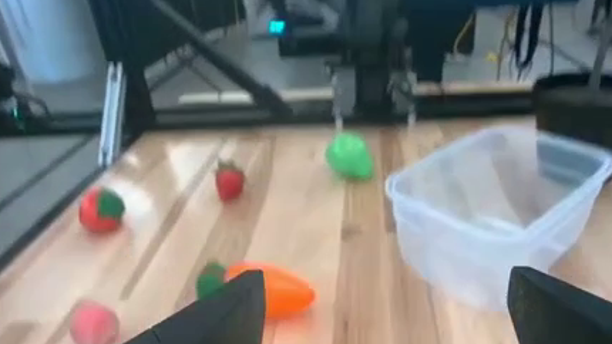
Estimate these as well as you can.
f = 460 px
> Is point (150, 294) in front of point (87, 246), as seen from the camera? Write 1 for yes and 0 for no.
1
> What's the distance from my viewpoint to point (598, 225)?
41.7 centimetres
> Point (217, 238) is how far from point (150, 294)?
9.0 centimetres
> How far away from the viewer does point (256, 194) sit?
53.8 centimetres
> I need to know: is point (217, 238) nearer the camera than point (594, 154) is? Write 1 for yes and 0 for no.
0
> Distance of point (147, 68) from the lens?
73.8 centimetres
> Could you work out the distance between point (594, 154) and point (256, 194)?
34.2 centimetres
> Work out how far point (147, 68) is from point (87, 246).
35.0 centimetres
